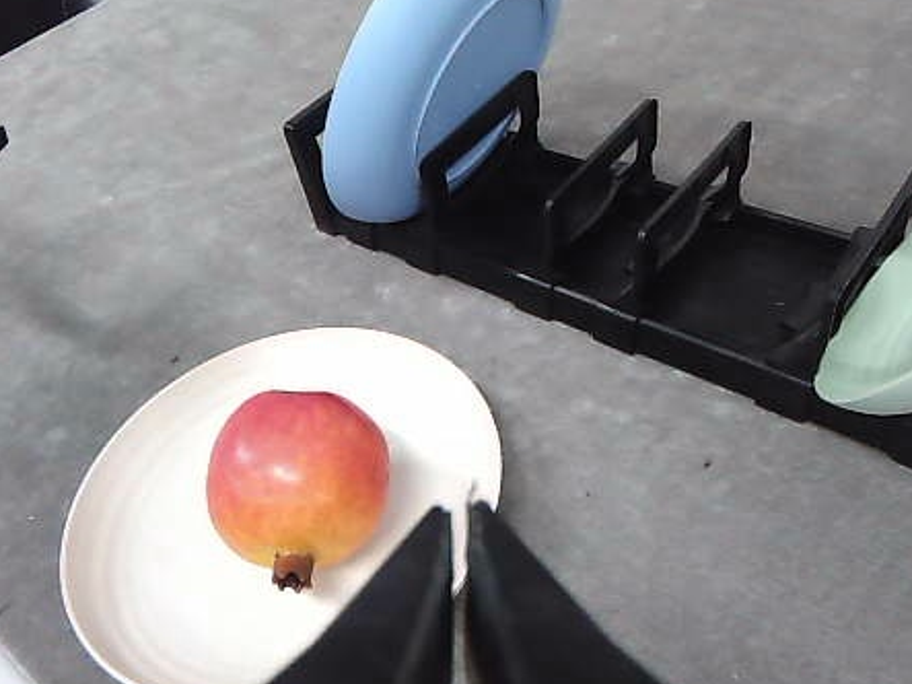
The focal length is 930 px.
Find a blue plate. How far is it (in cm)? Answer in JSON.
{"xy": [451, 50], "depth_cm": 45.7}
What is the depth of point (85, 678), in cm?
39.8
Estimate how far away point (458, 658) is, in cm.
30.3
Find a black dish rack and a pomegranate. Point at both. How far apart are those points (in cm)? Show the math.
Black dish rack: pixel (665, 264), depth ≈ 49.0 cm
Pomegranate: pixel (297, 481), depth ≈ 38.3 cm
Offset across the image ≈ 19.9 cm
Depth offset = 49.0 - 38.3 = 10.7 cm
Total distance = sqrt(offset across the image^2 + depth offset^2) = sqrt(19.9^2 + 10.7^2) = 22.6 cm
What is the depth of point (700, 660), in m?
0.360
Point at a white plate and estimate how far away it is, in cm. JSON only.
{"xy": [161, 592], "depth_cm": 41.4}
